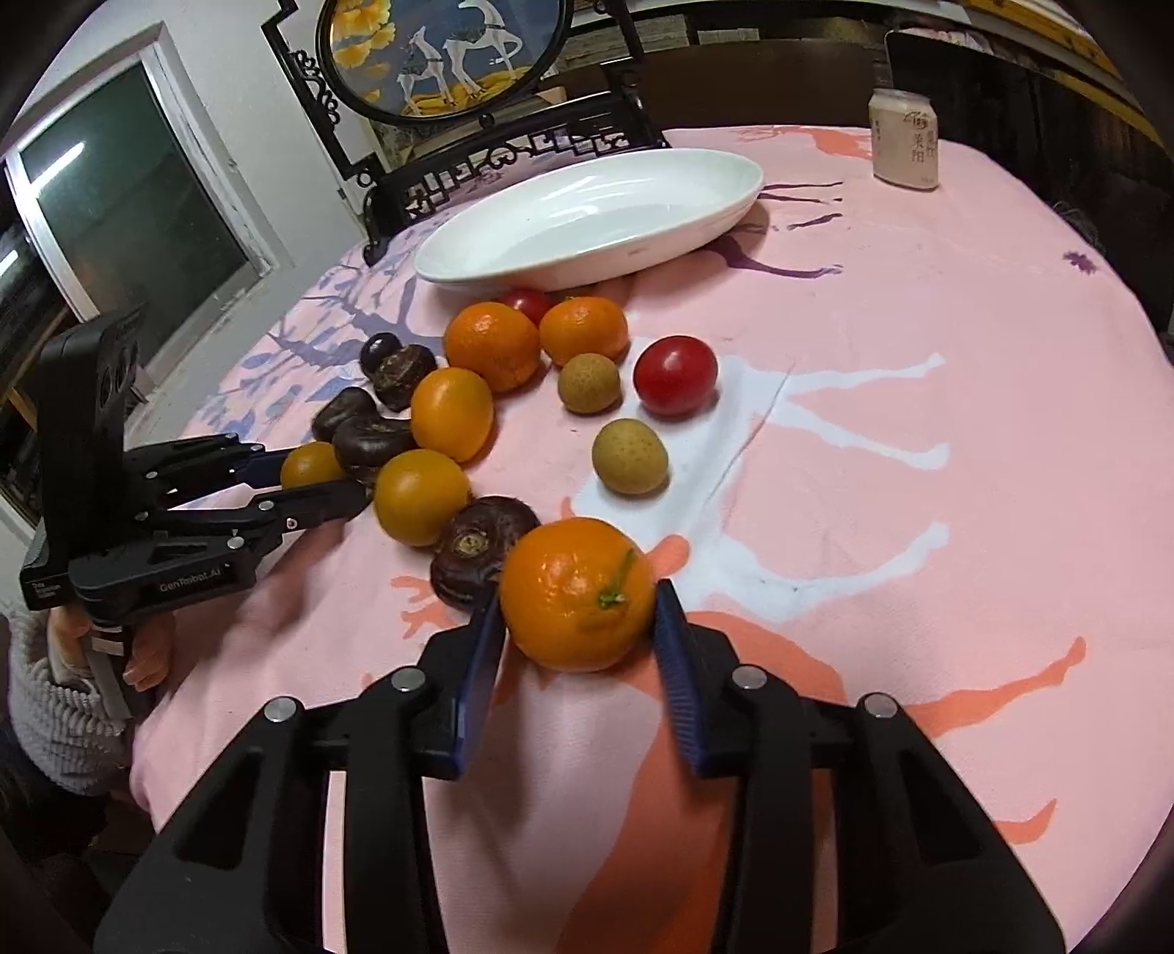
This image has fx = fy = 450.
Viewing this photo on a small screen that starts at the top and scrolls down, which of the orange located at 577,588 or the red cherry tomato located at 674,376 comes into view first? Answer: the red cherry tomato
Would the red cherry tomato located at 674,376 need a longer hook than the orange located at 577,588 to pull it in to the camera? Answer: yes
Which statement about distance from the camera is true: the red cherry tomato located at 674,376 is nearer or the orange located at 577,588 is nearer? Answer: the orange is nearer
